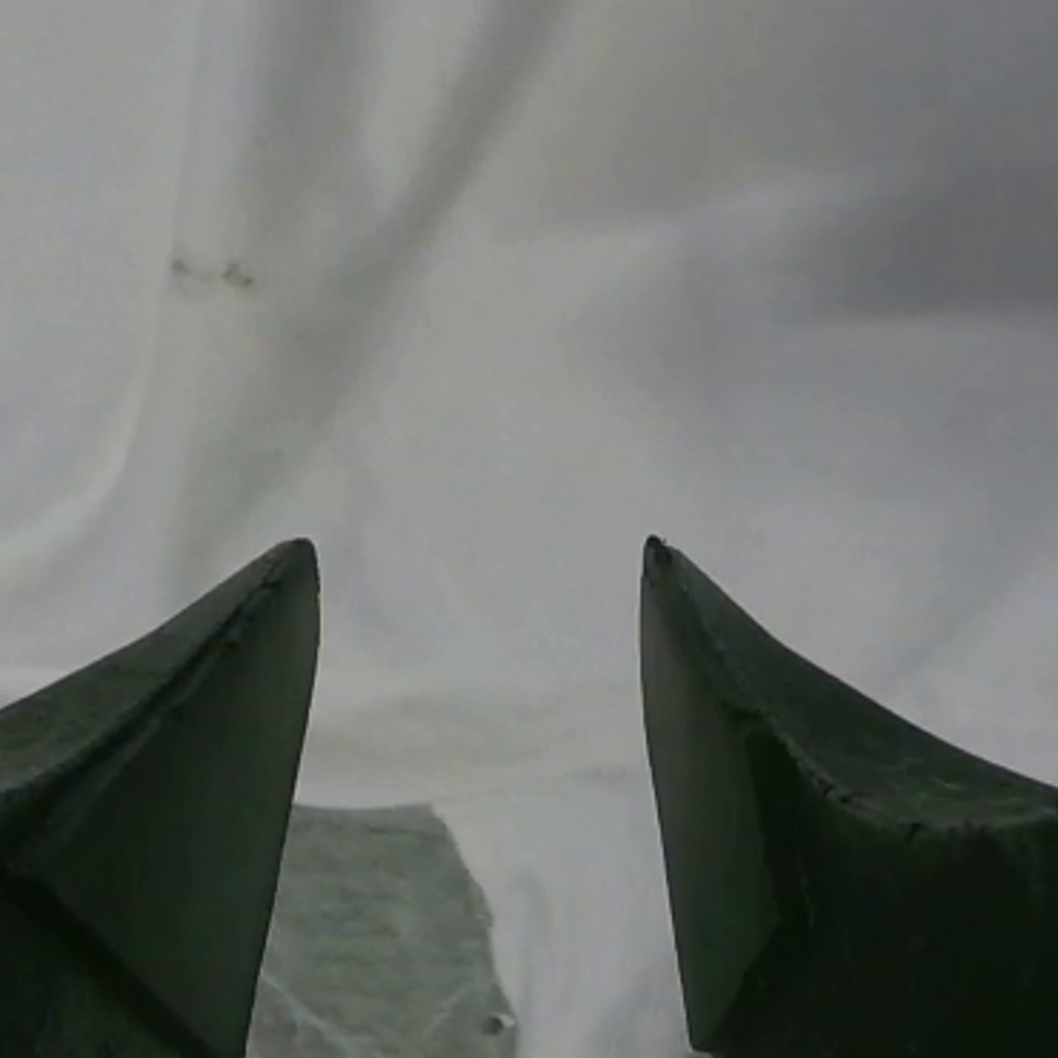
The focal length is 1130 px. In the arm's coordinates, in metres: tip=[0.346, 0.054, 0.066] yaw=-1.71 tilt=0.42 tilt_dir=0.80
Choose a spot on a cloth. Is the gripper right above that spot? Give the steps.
Cloth: pixel (844, 170)
Where the gripper would land: (597, 356)
Error right in the picture ≈ 0.035 m
Error up in the picture ≈ 0.038 m
Picture right, in the arm's axes = (cos(yaw), sin(yaw)) = (cos(-1.71), sin(-1.71)) = (-0.139, -0.990)
Picture up, in the arm's axes = (-sin(yaw), cos(yaw)) = (0.990, -0.139)
Move = error right · picture right + error up · picture up = 0.035 · (-0.139, -0.990) + 0.038 · (0.990, -0.139) = (0.033, -0.040) m
New position = tip + move = (0.346, 0.054) + (0.033, -0.040) = (0.379, 0.014) m
Length of the move = √(0.033² + (-0.040)²) = 0.052 m
Lined up (within 0.02 m)? 0.052 ≥ 0.02, so no
